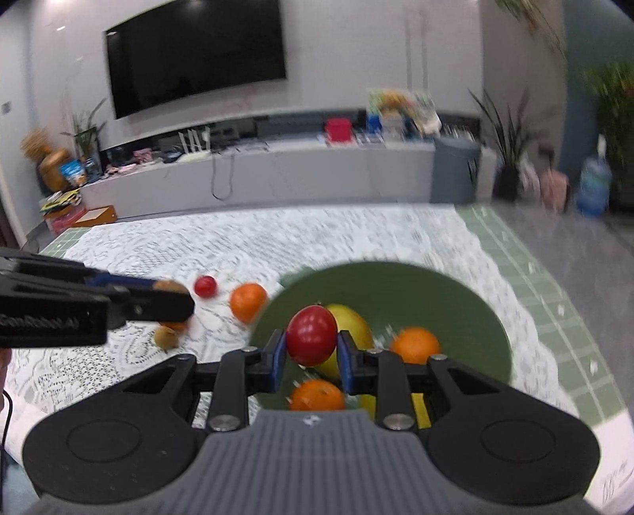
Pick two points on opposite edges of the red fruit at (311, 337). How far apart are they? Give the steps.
True span: about 3.1 cm
Endpoints: (311, 306), (311, 366)
Span in pixels = 366 - 306 = 60 px
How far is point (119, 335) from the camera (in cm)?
32.9
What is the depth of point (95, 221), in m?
1.60
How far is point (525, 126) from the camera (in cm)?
139.8
